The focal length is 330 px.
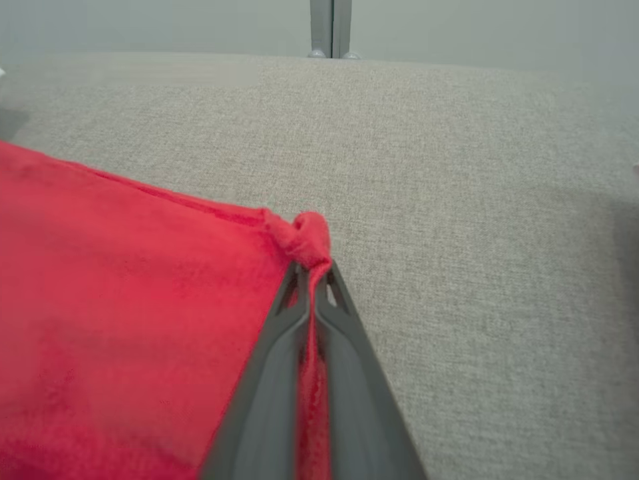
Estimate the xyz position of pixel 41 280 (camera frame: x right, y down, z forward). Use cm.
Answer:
(-12.4, 1.8, 13.6)

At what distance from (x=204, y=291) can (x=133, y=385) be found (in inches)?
1.68

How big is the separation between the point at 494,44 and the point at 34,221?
27.27 inches

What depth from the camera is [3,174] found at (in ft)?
0.557

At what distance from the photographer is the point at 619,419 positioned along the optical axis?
0.393 feet

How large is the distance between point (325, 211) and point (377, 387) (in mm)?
120

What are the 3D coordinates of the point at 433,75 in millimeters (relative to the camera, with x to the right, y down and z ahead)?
(96, -139, 283)

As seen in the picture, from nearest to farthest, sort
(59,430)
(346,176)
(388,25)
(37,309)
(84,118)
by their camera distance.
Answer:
(59,430)
(37,309)
(346,176)
(84,118)
(388,25)

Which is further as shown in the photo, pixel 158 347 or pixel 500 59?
pixel 500 59

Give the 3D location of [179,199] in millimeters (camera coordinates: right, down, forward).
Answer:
(-72, -21, 164)

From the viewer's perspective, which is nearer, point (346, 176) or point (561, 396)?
point (561, 396)

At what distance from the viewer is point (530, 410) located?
12.1 centimetres

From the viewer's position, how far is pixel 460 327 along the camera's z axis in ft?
0.455

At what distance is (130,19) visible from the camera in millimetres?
641

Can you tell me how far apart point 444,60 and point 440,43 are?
3.1cm

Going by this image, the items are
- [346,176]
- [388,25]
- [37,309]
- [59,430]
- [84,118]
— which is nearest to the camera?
[59,430]

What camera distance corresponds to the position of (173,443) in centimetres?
10.6

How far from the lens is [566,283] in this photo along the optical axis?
6.00 inches

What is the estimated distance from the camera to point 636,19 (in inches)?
19.91

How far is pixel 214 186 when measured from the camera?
0.607 feet

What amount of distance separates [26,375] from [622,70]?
0.840 m

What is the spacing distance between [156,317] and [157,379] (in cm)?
2.4

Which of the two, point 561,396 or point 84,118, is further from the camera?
point 84,118
